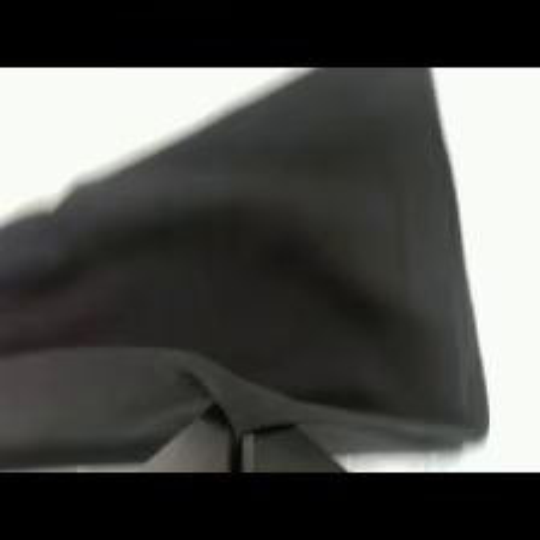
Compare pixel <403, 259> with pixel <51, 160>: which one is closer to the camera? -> pixel <403, 259>
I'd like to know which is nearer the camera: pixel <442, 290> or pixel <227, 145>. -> pixel <442, 290>
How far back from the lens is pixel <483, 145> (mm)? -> 225 millimeters
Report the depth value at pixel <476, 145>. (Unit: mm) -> 226 millimeters
